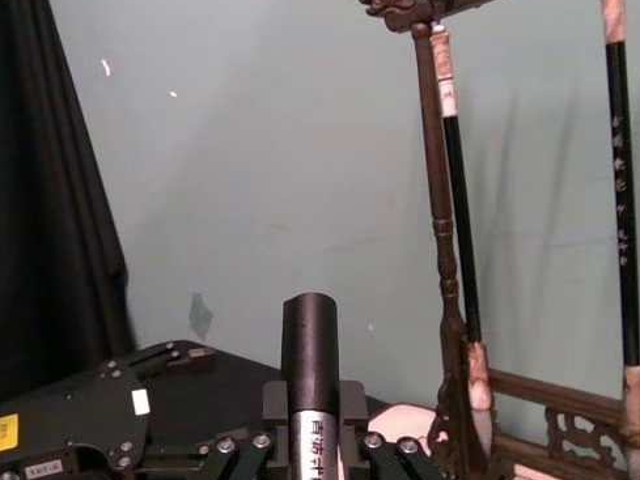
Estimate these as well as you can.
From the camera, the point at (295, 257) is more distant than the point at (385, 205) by 0.099 m.
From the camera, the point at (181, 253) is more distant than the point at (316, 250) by 0.188 m.
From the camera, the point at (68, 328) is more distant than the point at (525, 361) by 0.430 m.
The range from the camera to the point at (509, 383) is 0.319 m.
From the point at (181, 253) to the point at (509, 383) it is 0.538 m.
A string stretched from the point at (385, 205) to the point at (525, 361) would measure 0.177 m.
